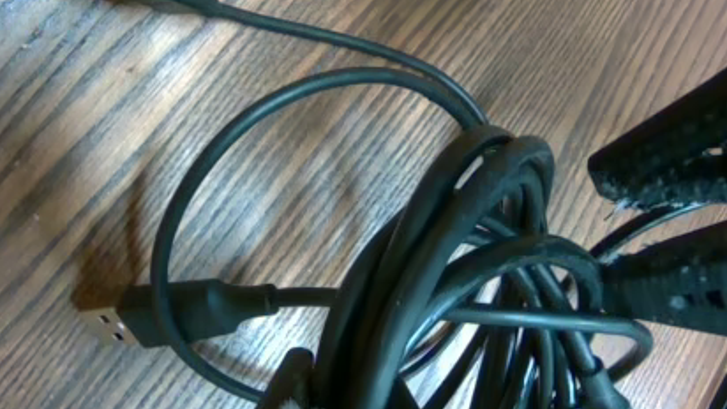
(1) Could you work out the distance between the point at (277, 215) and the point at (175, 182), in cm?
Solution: 3.0 centimetres
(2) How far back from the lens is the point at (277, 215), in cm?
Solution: 16.1 centimetres
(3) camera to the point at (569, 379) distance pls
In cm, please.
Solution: 13.7 centimetres
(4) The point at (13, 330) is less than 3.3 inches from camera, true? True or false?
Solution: false
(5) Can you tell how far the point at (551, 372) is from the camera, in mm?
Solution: 133 millimetres
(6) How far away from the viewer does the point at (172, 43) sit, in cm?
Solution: 13.7 centimetres
